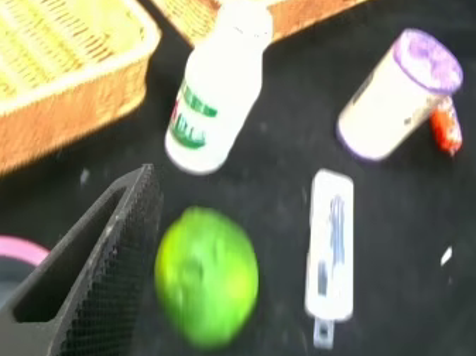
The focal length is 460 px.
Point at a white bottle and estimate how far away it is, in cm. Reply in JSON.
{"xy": [222, 75], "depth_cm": 28.4}
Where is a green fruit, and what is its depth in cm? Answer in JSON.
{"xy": [206, 266], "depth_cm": 27.2}
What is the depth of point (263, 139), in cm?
41.3
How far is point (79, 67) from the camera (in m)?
0.369
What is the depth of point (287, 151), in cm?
41.8
